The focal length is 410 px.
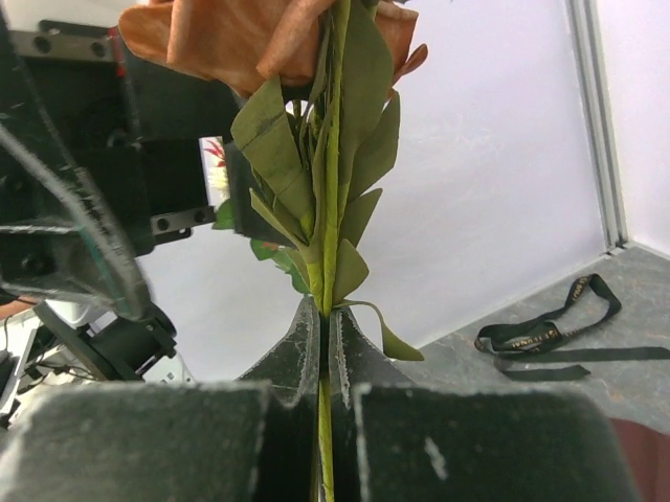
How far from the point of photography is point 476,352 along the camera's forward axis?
0.73 m

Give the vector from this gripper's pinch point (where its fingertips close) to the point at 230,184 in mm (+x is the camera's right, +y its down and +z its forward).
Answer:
(-51, -56, 64)

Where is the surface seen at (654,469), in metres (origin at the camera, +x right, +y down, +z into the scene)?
(0.371, 0.250, 0.468)

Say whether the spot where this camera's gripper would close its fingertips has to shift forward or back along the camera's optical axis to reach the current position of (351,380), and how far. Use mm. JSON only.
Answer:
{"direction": "back", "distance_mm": 71}

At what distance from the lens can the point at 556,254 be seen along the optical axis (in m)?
0.86

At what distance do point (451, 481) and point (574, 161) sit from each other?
0.91 metres

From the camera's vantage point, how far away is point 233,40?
110mm

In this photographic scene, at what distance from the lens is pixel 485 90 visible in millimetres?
713

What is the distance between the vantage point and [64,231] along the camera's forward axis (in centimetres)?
13.9

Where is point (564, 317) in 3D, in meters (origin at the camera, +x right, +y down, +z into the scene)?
(0.407, 0.115, 0.713)

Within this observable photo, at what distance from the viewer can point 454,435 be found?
3.1 cm

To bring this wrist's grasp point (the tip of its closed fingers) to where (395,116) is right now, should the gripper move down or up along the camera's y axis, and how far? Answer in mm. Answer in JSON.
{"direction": "up", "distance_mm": 66}

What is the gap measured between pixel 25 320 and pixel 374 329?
0.63 m

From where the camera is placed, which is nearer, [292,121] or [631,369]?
[292,121]

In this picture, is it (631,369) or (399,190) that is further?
(399,190)

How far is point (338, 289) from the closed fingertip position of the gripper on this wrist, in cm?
1.4

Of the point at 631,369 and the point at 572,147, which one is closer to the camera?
the point at 631,369

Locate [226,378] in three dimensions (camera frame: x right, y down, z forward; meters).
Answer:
(-0.222, 0.264, 0.852)

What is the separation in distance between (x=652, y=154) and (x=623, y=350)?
34.0 centimetres

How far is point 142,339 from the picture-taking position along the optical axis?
0.47 meters

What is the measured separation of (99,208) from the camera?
0.420 feet

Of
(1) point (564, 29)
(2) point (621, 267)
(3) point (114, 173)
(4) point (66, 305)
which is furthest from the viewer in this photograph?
(2) point (621, 267)

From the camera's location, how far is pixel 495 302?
0.83 meters

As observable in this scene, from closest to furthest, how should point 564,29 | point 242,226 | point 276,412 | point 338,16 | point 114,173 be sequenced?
point 276,412 < point 338,16 < point 114,173 < point 242,226 < point 564,29

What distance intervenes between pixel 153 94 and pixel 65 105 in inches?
1.41

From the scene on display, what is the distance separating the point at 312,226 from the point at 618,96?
801 millimetres

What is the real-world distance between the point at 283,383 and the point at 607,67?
85.4 centimetres
